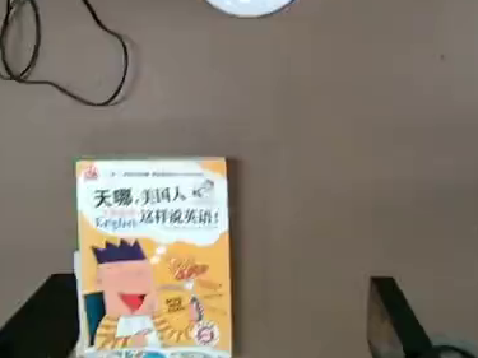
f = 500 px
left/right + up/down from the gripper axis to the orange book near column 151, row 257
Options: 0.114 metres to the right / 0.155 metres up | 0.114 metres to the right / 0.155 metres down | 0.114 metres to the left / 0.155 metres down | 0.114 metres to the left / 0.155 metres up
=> 0.114 metres to the left / 0.155 metres down
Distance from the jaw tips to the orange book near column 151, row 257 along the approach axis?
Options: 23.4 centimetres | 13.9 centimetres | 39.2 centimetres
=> 39.2 centimetres
